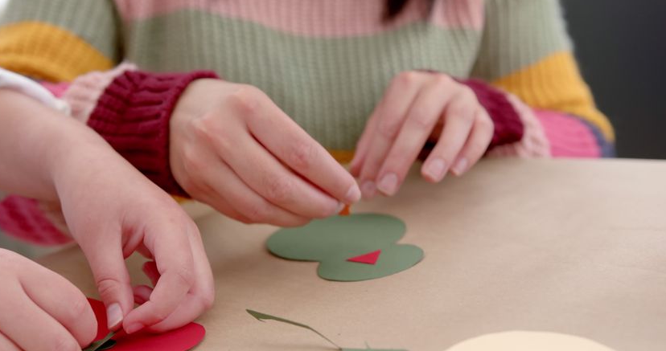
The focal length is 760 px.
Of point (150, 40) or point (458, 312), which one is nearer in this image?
point (458, 312)

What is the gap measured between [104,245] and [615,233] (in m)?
0.32

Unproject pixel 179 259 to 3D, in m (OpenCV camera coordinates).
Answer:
(-0.08, 0.05, 0.42)

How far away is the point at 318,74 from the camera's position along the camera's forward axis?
85cm

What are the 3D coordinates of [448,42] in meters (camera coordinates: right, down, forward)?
(0.13, -0.16, 0.90)

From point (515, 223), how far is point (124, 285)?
27 cm

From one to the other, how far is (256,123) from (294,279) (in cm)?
10

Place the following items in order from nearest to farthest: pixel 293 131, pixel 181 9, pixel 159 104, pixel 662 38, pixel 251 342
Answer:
pixel 251 342, pixel 293 131, pixel 159 104, pixel 181 9, pixel 662 38

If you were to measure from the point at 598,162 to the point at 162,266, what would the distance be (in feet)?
1.29

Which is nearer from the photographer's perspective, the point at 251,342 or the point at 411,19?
the point at 251,342

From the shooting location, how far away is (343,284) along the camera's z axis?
0.46 m

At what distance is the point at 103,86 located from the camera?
0.64 metres

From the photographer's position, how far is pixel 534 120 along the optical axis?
0.77 meters

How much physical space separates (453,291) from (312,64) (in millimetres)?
469

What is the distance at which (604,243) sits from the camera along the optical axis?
485mm

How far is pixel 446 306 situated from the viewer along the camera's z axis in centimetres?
42

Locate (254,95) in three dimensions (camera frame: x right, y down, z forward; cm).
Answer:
(-5, -5, 50)

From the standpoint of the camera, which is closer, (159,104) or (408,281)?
(408,281)

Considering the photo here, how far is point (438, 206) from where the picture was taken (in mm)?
586

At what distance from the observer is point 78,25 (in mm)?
804

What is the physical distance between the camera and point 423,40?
87 centimetres

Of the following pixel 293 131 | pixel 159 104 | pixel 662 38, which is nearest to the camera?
pixel 293 131

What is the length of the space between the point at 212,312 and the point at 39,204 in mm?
286
